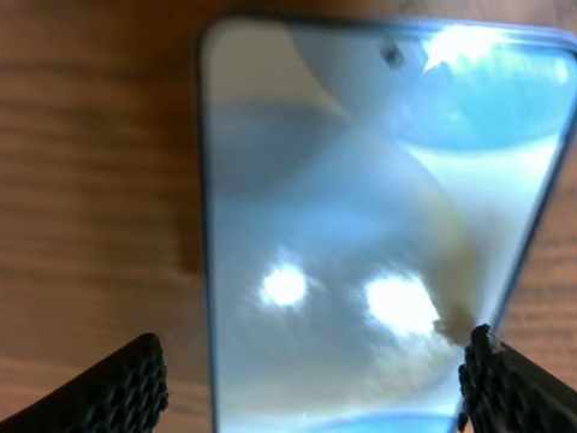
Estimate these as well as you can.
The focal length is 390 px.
Question: Checking: how far is point (477, 114) from my camera right now? Reply in plain English.
Answer: About 82 mm.

Question: Given point (560, 284) and point (303, 381), return the one closer to the camera. Reply in plain English.
Answer: Point (560, 284), I think.

Question: what depth is point (560, 94) at
Reply in plain English.
Answer: It's roughly 78 mm from the lens.

Question: How far away does point (381, 135) sit from the point where this was shot? Reply in plain English.
Answer: 87 mm, roughly.

Question: More than 200 mm between the camera and point (4, 160)? Write 1 for yes and 0 for no.
Answer: 0

Question: Has point (48, 130) got more than 60 mm of space between it and the camera? Write 1 for yes and 0 for no.
Answer: 1

Question: Could you work out the distance between point (4, 160) and point (381, 135)? Reply in plain English.
Answer: The distance is about 97 mm.

